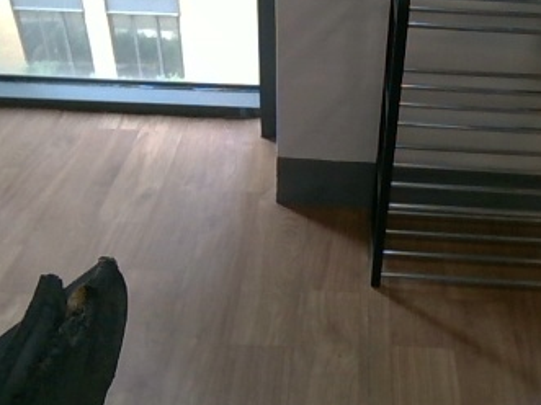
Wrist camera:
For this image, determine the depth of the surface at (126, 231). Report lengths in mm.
1216 mm.
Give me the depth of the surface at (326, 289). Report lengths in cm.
105.0 cm.
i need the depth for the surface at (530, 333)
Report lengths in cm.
95.0 cm.
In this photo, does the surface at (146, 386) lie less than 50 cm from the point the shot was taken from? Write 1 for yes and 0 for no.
0
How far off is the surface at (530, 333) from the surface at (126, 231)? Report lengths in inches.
27.9 in.
